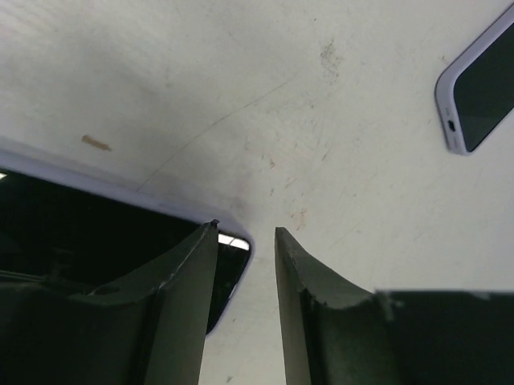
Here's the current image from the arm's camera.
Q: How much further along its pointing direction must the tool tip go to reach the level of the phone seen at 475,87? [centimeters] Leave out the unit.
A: 12.7
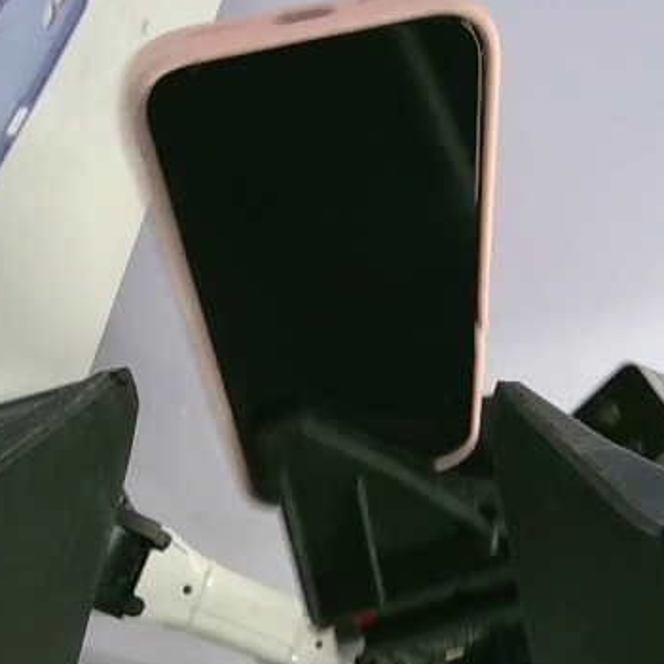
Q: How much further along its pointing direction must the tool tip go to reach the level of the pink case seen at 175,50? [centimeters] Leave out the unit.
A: 4.0
